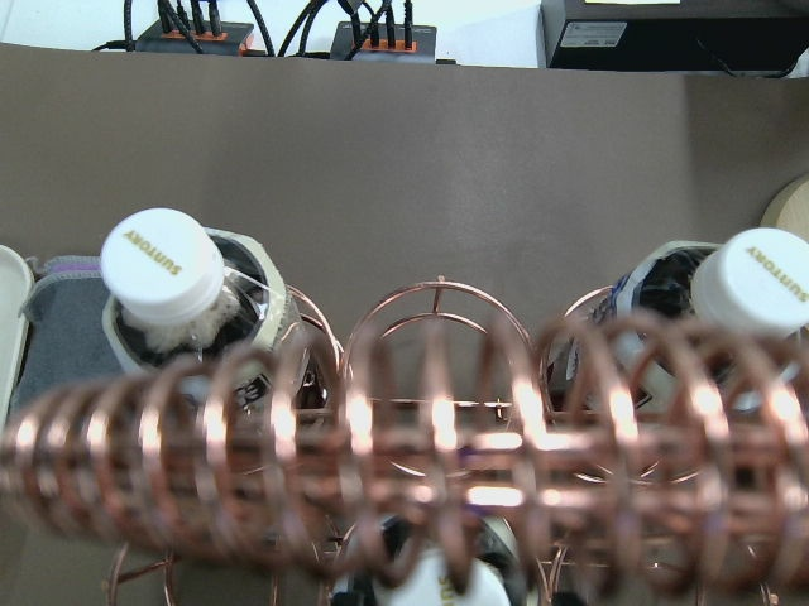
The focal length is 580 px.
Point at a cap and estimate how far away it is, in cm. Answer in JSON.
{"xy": [161, 261], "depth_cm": 16.1}
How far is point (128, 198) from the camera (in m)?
0.400
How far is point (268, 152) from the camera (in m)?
0.410
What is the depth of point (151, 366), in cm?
18.8
